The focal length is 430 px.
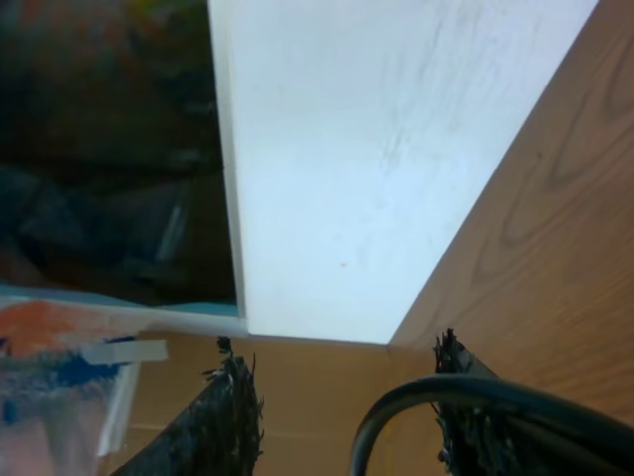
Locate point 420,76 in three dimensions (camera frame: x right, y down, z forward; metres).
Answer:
(0.113, -0.176, 0.459)

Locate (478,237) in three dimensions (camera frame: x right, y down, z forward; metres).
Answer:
(0.227, -0.001, 0.592)

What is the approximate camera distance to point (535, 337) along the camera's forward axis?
0.435 metres

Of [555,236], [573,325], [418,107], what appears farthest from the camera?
[418,107]

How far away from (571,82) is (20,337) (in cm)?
116.6

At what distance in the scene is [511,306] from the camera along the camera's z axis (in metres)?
0.489

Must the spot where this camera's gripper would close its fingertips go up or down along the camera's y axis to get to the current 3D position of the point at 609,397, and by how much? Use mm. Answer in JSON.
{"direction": "down", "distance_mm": 91}

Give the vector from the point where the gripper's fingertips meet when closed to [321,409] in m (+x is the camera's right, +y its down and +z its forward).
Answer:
(0.008, 0.349, 0.866)

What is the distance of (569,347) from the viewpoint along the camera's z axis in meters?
0.380

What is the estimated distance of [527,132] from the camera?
488mm

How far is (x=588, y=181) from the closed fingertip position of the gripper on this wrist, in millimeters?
381

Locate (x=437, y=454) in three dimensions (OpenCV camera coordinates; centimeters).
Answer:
(2.3, 4.1, 8.1)

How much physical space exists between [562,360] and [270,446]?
0.695 m

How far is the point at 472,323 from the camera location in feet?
1.934

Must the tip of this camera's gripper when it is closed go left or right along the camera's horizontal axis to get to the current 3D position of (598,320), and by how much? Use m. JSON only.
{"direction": "right", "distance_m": 0.232}

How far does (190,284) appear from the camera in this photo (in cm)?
101.1

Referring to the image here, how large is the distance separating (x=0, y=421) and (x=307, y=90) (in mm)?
929

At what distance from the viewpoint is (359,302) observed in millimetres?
886

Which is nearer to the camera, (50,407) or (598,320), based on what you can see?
(598,320)

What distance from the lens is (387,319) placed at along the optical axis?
3.104 feet

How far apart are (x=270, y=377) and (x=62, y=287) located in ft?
1.851

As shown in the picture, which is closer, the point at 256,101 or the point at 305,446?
the point at 256,101

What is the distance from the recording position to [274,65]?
0.467 meters

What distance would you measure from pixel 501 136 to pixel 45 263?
991 mm

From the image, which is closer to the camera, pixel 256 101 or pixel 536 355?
pixel 536 355

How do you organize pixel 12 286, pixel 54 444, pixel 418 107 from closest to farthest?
pixel 418 107 → pixel 54 444 → pixel 12 286

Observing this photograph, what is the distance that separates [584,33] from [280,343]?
0.860 metres
